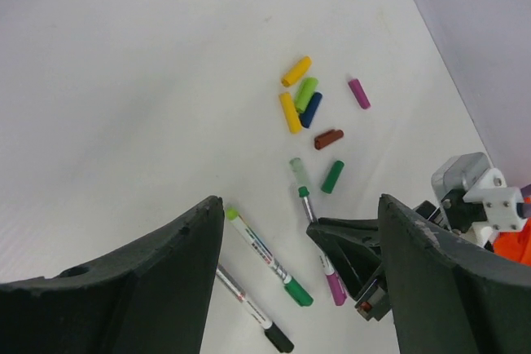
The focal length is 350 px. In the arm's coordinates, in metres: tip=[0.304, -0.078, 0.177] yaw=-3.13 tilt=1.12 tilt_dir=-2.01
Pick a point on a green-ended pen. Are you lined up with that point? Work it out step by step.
Green-ended pen: at (302, 297)
Where the gripper would land if lowered vertically: (156, 193)
Offset right in the image ≈ 0.147 m
Offset up in the image ≈ -0.109 m
Image right, in the arm's axes = (cos(yaw), sin(yaw)) = (cos(-3.13), sin(-3.13)) = (-1.000, -0.012)
Image up, in the arm's axes = (-sin(yaw), cos(yaw)) = (0.012, -1.000)
Move = offset right × image right + offset up × image up = 0.147 × (-1.000, -0.012) + (-0.109) × (0.012, -1.000) = (-0.148, 0.107) m
New position = tip + move = (0.304, -0.078) + (-0.148, 0.107) = (0.156, 0.029) m
Distance to move = √((-0.148)² + 0.107²) = 0.183 m
Lined up (within 0.02 m)? 0.183 ≥ 0.02, so no
